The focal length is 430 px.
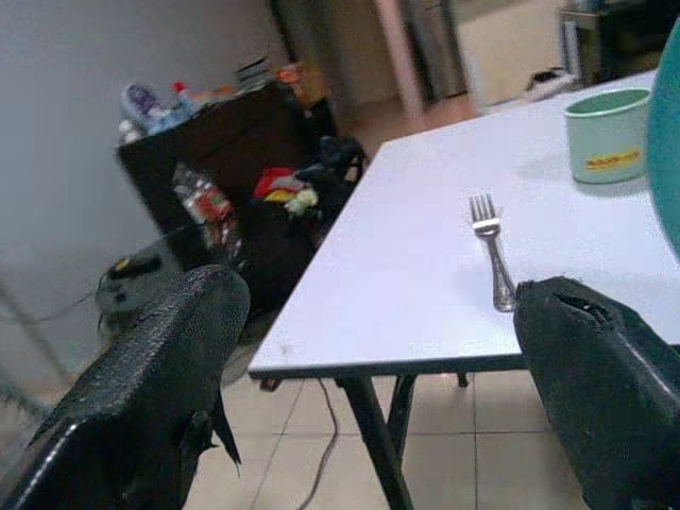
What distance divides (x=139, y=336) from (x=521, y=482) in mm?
952

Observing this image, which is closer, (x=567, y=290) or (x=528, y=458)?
(x=567, y=290)

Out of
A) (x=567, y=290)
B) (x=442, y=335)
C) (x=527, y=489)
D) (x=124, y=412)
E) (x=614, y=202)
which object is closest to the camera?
(x=124, y=412)

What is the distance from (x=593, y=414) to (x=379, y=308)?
0.343 meters

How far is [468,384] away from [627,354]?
1.087 metres

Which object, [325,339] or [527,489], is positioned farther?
[527,489]

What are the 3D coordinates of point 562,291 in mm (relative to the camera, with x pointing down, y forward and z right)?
(7, 86, 44)

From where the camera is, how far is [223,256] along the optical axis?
1387mm

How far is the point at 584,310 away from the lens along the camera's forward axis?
0.254ft

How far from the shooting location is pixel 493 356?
0.311 meters

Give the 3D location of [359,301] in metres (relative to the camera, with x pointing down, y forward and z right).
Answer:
(0.047, 0.437, 0.016)

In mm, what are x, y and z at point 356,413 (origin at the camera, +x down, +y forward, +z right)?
(166, 449, 14)

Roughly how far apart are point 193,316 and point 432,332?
0.303 meters

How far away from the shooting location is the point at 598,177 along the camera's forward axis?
0.452 metres

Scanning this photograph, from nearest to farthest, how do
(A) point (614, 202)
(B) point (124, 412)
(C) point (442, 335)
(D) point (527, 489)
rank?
(B) point (124, 412), (C) point (442, 335), (A) point (614, 202), (D) point (527, 489)

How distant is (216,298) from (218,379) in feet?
0.051

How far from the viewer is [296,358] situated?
0.395m

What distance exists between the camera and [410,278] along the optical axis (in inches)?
17.19

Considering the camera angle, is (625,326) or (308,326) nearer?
(625,326)

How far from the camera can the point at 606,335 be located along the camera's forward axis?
70 millimetres

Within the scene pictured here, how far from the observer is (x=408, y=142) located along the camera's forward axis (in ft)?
2.859

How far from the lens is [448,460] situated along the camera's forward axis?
0.918 metres

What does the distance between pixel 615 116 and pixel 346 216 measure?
1.177 feet
